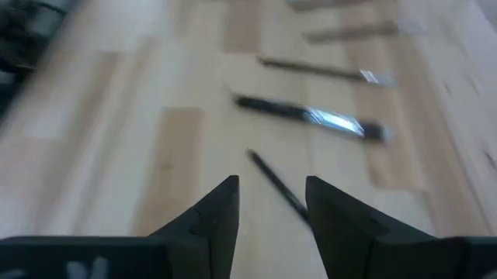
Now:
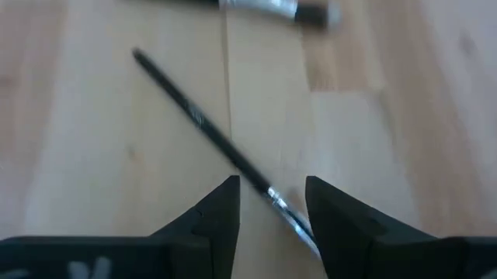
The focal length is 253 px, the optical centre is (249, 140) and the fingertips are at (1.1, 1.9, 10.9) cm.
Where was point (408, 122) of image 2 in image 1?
[446, 214]
